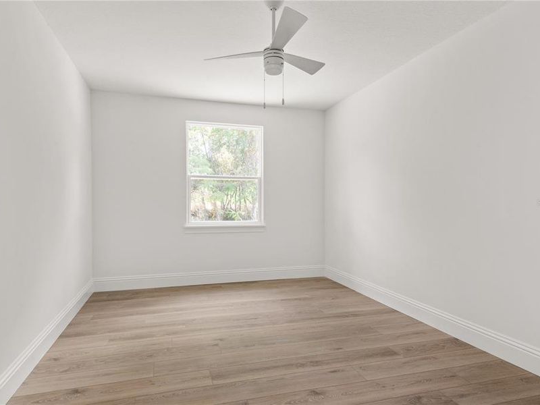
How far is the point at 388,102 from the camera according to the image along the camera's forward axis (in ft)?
12.2

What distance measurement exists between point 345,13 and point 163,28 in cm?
142

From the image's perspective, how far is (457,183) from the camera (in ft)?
9.37

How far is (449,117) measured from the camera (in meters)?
2.93

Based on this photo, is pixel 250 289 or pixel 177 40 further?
pixel 250 289

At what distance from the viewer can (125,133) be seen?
14.3 feet

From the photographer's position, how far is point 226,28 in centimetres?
272

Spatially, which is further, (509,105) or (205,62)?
(205,62)

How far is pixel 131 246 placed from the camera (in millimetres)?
4384

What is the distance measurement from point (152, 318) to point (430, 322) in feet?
8.60

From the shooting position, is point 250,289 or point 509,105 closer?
point 509,105

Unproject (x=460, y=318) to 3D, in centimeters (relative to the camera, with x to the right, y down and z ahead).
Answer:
(158, 97, 283)

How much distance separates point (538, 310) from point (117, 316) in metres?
3.50

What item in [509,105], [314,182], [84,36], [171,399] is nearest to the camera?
[171,399]

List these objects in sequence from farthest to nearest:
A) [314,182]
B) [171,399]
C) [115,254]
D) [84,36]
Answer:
[314,182] > [115,254] > [84,36] > [171,399]

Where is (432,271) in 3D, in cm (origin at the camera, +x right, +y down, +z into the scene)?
(149, 63, 312)

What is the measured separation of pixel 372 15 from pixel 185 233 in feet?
11.0

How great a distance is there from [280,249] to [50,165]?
3.17 metres

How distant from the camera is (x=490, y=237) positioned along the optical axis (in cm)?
256

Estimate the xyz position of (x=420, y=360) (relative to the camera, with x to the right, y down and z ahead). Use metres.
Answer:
(1.09, 1.14, 2.46)

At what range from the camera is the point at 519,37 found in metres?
2.36

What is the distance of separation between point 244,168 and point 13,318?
3352 mm

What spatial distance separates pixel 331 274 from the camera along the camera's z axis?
197 inches
